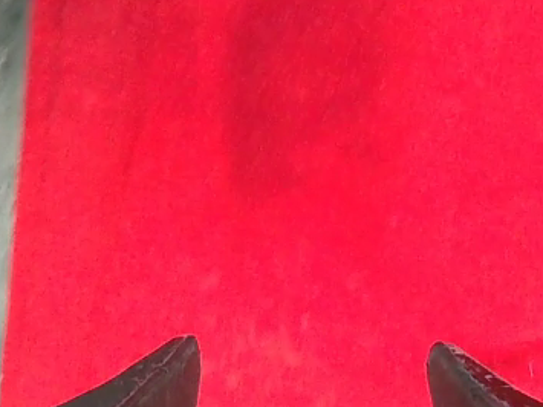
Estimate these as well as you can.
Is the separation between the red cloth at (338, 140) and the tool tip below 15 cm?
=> Yes
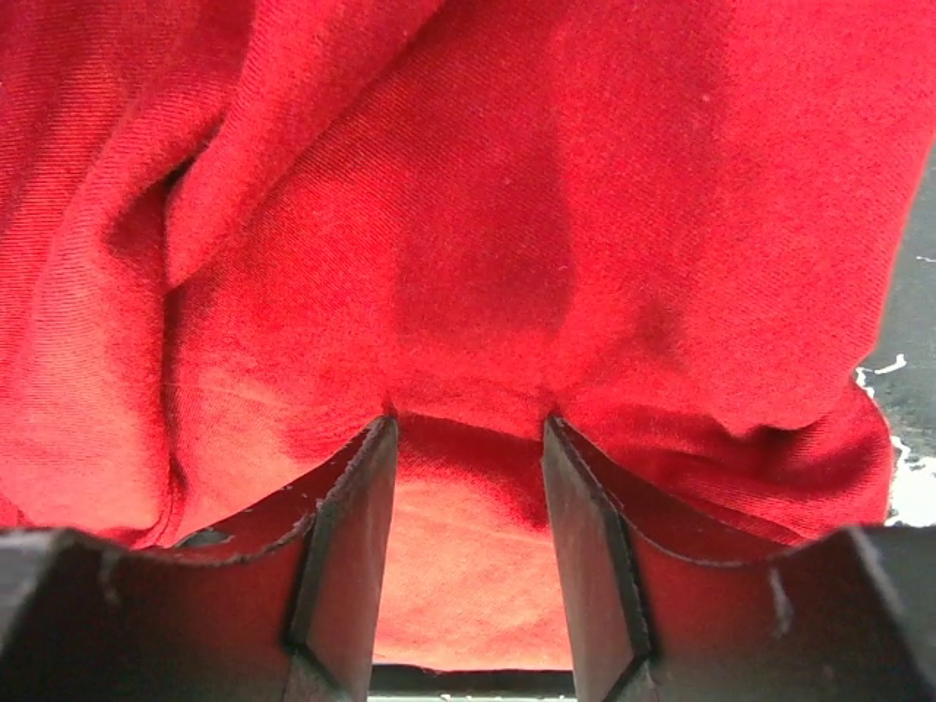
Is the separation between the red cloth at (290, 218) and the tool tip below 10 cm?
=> Yes
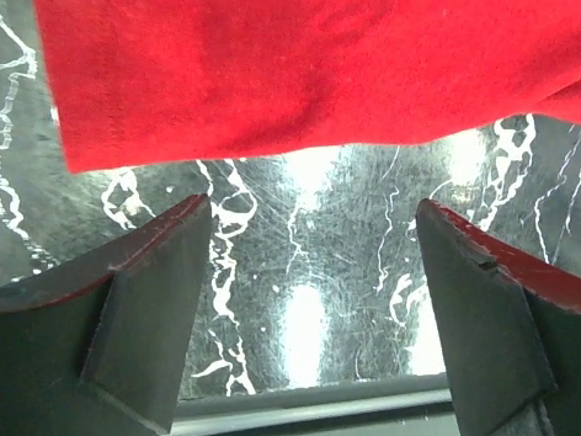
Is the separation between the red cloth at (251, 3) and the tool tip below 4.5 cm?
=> No
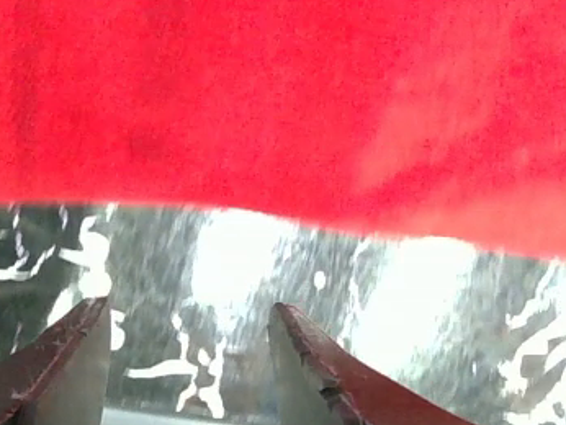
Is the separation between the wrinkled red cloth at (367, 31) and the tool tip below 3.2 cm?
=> No
